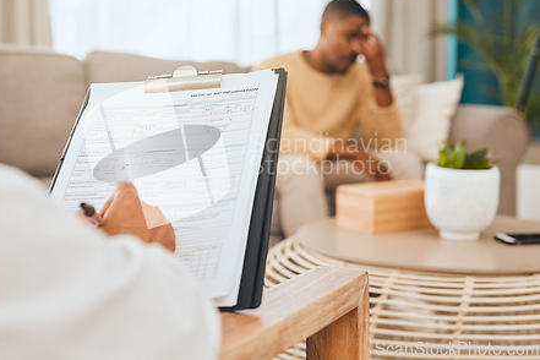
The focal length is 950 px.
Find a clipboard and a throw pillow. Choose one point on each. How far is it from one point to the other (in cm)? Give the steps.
Clipboard: at (262, 185), depth ≈ 114.2 cm
Throw pillow: at (434, 116), depth ≈ 329.0 cm
Gap in the image plane ≈ 67.2 cm
Depth gap = 329.0 - 114.2 = 214.8 cm
Total distance = sqrt(gap in the image plane^2 + depth gap^2) = sqrt(67.2^2 + 214.8^2) = 225.1 cm
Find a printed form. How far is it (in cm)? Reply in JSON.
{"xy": [179, 165], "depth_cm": 119.2}
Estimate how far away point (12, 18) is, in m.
3.164
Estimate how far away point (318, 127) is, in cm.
300.0
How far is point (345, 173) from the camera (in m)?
2.843
